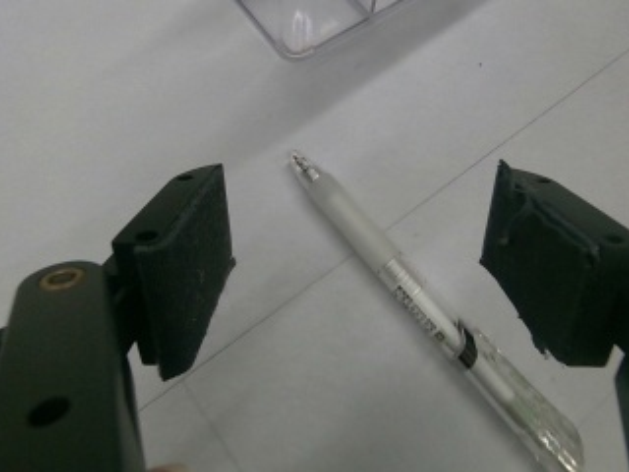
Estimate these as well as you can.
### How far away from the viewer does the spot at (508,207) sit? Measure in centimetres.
9.8 cm.

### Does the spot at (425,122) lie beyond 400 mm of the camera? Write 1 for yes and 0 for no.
0

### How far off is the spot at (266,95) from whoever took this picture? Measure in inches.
6.7 in.

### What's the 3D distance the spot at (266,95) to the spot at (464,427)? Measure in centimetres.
14.0 cm.

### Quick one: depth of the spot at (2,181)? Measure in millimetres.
155 mm.

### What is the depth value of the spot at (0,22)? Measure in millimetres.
176 mm.

